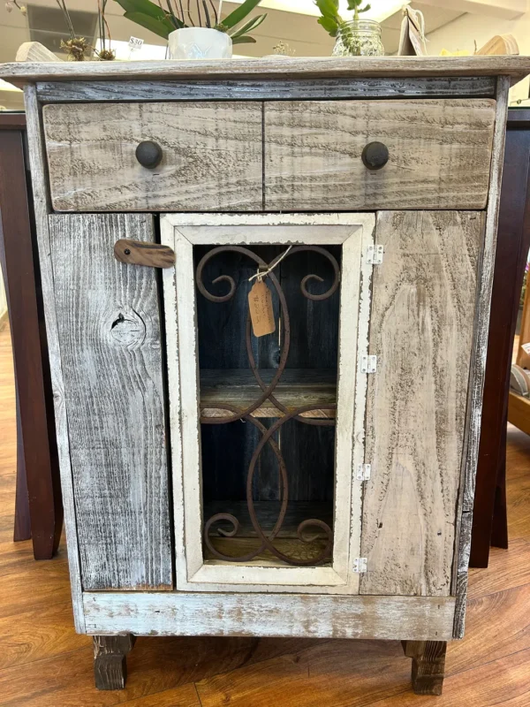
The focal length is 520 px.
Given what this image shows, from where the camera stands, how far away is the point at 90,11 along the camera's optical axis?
390 centimetres

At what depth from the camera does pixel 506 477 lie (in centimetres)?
180

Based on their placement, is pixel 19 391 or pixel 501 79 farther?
pixel 19 391

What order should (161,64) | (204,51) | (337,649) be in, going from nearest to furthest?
(161,64)
(204,51)
(337,649)

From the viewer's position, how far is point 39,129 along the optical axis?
31.4 inches

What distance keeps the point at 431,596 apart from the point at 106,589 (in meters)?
0.59

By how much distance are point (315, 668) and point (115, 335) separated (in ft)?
2.52

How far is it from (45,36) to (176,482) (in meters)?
5.09

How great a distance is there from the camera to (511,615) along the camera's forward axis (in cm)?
118

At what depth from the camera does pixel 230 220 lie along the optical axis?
0.82 metres

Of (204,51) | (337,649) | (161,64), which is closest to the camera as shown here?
(161,64)

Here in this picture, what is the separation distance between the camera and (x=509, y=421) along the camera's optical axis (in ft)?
7.02

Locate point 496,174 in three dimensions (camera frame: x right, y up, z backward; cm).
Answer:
(35, 27, -79)

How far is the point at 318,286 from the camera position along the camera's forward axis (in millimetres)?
1172

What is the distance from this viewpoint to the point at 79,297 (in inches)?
33.4

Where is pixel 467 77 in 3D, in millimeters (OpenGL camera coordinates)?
(299, 407, -769)

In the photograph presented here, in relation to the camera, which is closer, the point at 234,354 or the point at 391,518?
the point at 391,518

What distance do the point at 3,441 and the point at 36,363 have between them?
925 millimetres

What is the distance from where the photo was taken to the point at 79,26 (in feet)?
14.4

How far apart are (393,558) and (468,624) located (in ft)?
1.30

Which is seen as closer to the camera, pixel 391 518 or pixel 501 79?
pixel 501 79

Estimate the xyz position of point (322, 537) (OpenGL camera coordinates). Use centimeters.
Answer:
(12, -37, -104)

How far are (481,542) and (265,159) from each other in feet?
3.54
